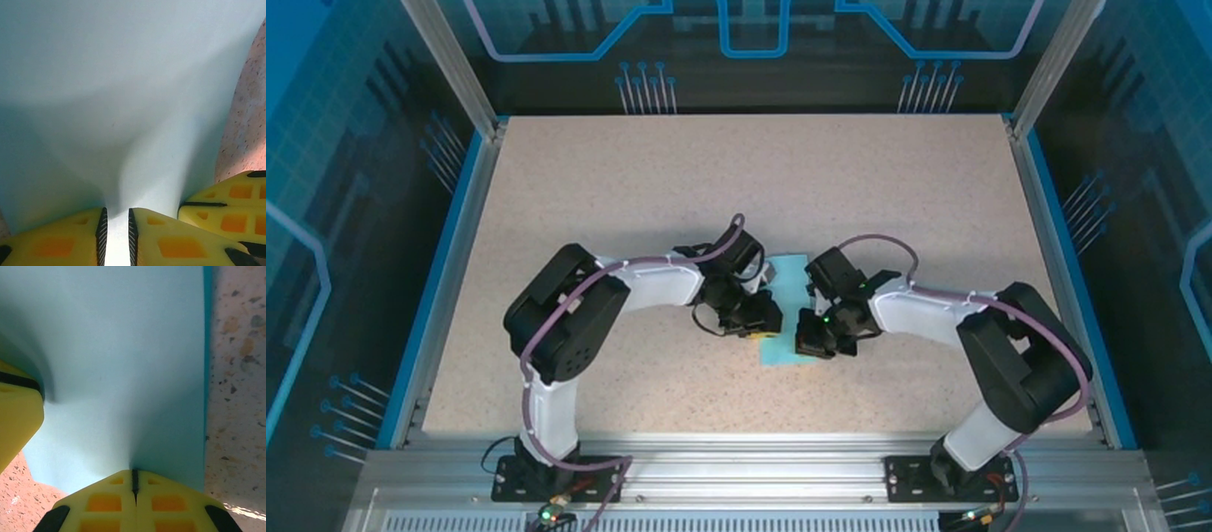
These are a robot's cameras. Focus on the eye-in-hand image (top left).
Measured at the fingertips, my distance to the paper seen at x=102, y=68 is 56 millimeters.
